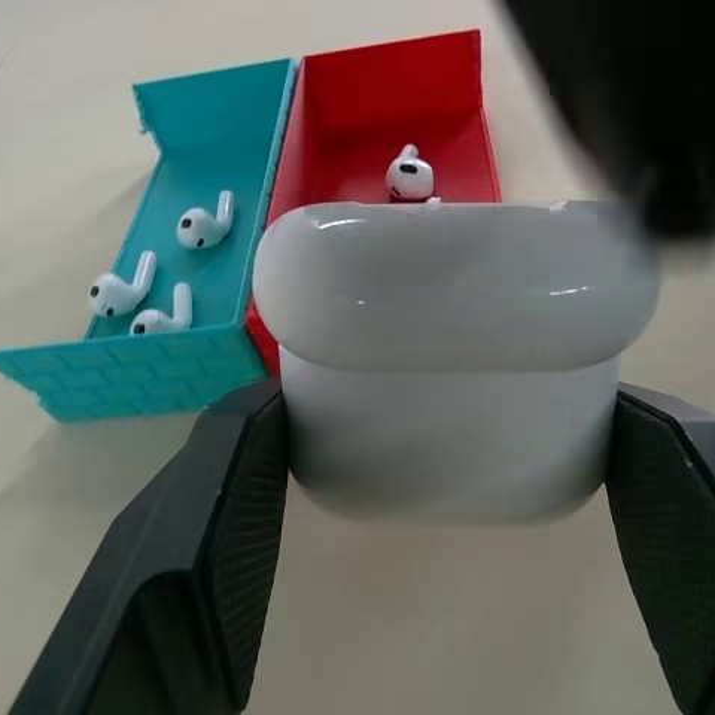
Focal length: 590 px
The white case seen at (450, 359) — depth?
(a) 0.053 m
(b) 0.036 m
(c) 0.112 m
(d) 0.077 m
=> d
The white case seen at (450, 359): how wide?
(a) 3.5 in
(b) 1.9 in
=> b
